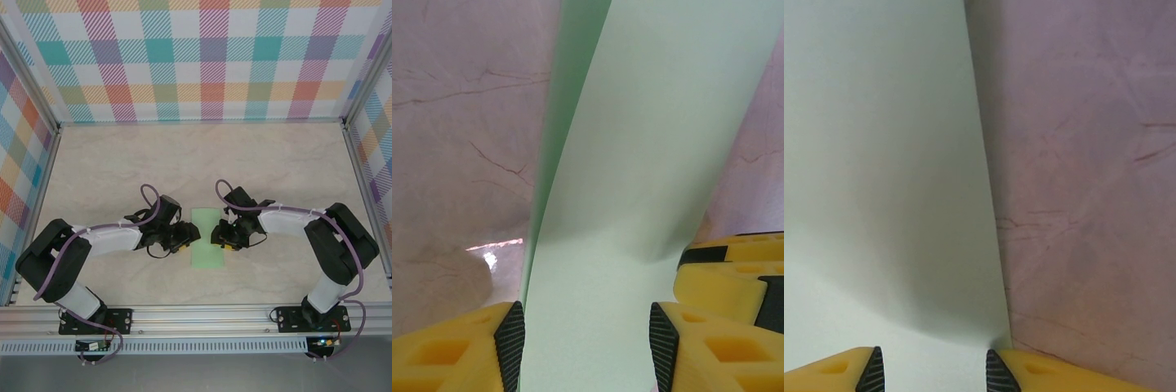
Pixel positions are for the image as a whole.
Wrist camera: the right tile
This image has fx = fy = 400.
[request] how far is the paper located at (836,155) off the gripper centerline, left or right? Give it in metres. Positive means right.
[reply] -0.022
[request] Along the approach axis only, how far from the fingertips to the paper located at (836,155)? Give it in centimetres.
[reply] 1.5
